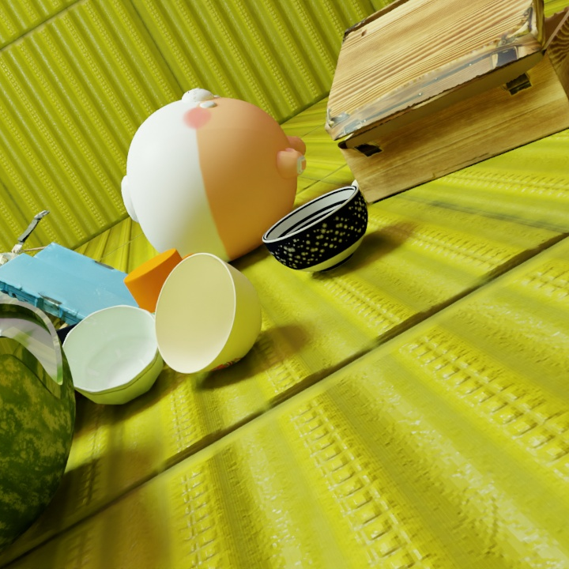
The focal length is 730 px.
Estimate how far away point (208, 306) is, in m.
0.686
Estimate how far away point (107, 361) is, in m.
0.768
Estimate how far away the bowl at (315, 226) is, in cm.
82.0
